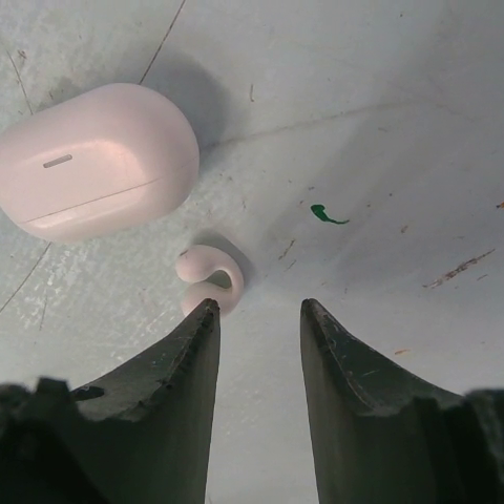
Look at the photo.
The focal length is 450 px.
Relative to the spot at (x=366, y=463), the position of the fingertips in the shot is higher.
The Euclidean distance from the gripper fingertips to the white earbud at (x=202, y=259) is 1.0 inches.
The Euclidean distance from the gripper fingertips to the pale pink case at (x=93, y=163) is 2.6 inches.
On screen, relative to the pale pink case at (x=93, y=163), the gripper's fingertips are lower.
